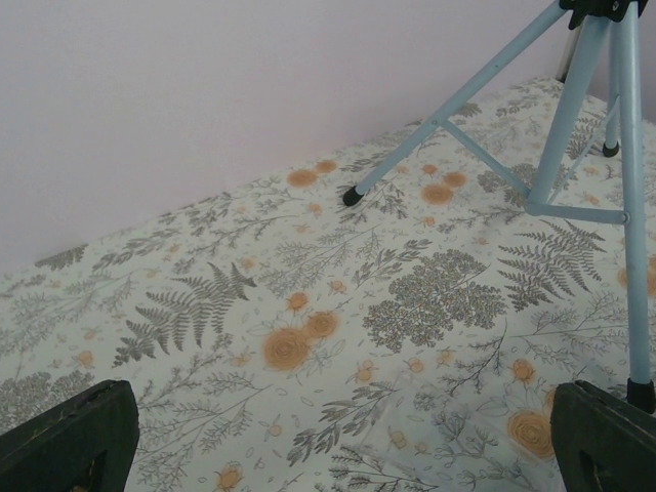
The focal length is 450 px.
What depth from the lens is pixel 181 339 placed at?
434mm

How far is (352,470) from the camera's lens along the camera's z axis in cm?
33.7

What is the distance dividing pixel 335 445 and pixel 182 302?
21.8 centimetres

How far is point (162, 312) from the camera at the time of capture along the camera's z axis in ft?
1.509

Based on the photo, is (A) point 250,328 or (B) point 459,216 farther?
(B) point 459,216

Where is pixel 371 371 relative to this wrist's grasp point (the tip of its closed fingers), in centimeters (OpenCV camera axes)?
(3.5, 7.8, 30.0)

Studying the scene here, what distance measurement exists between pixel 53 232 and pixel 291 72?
337 millimetres

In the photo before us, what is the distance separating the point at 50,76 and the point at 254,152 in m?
0.237

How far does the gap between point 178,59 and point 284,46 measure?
0.122 metres

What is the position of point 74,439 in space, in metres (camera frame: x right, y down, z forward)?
(-0.043, 0.033, 0.076)

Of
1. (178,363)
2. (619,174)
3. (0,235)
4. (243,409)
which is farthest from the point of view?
(619,174)

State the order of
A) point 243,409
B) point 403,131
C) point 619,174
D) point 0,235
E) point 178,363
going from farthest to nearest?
point 403,131 → point 619,174 → point 0,235 → point 178,363 → point 243,409

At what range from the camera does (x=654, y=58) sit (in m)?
0.662

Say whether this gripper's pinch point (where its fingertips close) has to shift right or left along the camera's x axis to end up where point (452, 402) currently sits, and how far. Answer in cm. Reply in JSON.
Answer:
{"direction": "right", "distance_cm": 10.1}

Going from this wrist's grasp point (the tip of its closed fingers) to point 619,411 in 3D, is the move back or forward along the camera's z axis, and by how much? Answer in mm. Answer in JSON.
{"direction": "back", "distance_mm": 22}

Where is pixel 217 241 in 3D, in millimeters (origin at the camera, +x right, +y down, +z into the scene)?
(-131, -6, 530)

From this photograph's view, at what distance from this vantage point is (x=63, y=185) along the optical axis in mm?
488

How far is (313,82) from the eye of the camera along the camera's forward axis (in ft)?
1.848

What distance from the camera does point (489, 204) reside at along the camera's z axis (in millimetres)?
542

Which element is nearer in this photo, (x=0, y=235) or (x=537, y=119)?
(x=0, y=235)

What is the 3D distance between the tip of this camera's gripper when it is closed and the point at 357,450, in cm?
28.3

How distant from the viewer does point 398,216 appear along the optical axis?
538mm

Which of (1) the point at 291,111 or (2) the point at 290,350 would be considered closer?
(2) the point at 290,350

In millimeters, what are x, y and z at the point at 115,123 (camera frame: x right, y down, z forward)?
(-227, -131, 476)

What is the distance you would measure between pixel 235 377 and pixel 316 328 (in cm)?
8.7

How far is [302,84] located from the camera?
559 mm

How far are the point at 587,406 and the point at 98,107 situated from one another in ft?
1.648
